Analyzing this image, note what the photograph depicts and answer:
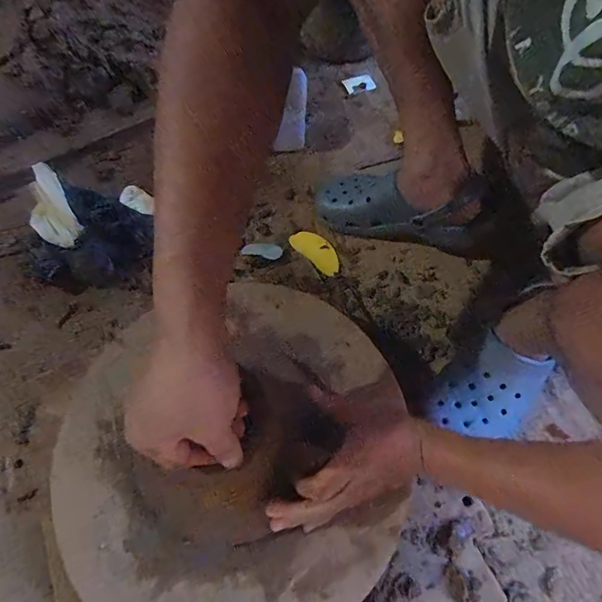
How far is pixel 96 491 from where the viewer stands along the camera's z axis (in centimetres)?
43.5

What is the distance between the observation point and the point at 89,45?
2.551 ft

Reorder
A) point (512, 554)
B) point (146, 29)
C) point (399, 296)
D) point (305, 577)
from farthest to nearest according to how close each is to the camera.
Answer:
1. point (146, 29)
2. point (399, 296)
3. point (512, 554)
4. point (305, 577)

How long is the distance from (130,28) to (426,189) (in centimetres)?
67.5

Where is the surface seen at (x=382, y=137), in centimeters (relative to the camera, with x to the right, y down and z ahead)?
(16.3, -32.5, 79.7)

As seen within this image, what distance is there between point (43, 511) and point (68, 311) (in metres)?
0.29

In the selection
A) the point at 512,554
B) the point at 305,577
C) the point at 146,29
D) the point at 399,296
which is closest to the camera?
the point at 305,577

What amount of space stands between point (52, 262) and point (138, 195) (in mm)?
192

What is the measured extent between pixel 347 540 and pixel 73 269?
0.57m

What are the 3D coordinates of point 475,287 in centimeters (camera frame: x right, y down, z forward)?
(27.5, -2.2, 63.2)

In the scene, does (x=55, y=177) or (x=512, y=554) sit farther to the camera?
(x=55, y=177)

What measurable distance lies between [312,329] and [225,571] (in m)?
0.28

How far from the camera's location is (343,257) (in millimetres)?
676

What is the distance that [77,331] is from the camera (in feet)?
2.12

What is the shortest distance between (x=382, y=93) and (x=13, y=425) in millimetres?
888

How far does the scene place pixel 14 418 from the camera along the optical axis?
0.59m

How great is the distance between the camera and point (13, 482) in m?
0.54

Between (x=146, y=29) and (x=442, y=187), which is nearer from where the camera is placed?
(x=442, y=187)

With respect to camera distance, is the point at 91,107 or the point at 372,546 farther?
the point at 91,107

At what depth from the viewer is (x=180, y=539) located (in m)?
0.42

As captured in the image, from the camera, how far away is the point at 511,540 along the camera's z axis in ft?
1.61

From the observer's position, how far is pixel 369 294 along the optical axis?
64.3 cm

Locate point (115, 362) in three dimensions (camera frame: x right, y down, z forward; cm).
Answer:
(-29.7, 9.8, 64.4)
